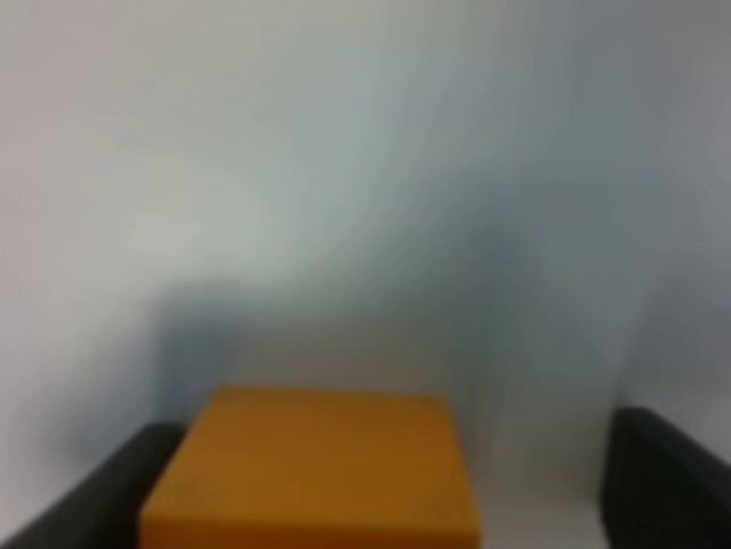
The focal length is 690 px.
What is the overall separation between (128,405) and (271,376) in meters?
0.023

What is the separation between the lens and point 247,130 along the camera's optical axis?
9.6 cm

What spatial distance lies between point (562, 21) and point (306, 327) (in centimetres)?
5.7

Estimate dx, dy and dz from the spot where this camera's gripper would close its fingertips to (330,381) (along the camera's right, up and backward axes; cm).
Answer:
(-0.8, 1.3, 1.0)

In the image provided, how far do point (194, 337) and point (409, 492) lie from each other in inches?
1.57

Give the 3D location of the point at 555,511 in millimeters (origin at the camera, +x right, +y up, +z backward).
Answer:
(31, -39, -116)

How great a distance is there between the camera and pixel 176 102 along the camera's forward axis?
95 mm

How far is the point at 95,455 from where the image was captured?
112mm

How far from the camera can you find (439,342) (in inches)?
4.27

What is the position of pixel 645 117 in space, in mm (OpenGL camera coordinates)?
(39, 22, -99)

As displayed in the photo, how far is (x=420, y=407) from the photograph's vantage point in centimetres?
11.0

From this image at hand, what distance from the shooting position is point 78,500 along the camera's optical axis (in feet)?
0.299

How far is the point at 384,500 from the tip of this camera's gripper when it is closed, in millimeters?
29

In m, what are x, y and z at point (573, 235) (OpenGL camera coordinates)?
(0.030, 0.006, -0.103)

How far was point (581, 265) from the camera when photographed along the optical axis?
105 millimetres

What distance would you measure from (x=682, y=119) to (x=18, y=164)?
0.303ft

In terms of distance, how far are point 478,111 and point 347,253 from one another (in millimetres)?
27

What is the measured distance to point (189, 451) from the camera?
0.322 ft

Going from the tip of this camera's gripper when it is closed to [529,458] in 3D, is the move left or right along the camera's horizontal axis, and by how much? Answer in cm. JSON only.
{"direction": "right", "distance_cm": 2.4}

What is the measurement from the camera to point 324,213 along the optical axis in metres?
0.100

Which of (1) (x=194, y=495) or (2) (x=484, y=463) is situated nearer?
(1) (x=194, y=495)
